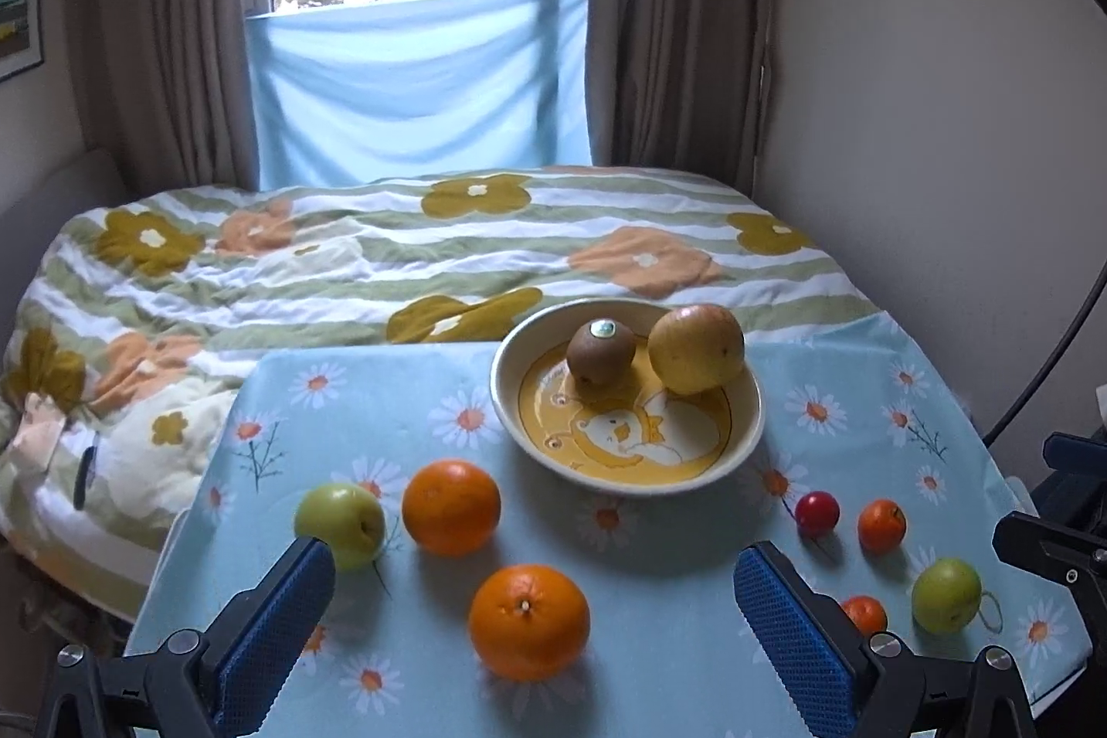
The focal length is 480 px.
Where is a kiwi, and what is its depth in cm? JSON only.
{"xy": [598, 356], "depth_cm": 34.4}
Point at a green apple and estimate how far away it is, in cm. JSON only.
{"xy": [344, 517], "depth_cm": 23.9}
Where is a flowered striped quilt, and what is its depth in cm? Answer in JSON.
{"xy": [151, 307], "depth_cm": 75.3}
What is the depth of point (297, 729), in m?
0.189
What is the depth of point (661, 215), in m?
1.017
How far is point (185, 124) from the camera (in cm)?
95.2
